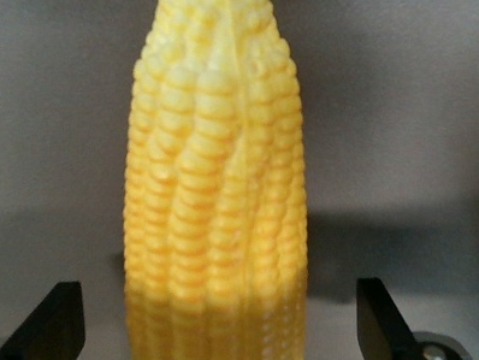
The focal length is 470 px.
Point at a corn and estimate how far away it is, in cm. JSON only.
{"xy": [213, 164], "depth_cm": 9.6}
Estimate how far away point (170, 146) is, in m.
0.097
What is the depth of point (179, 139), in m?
0.097
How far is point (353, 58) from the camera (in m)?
0.123
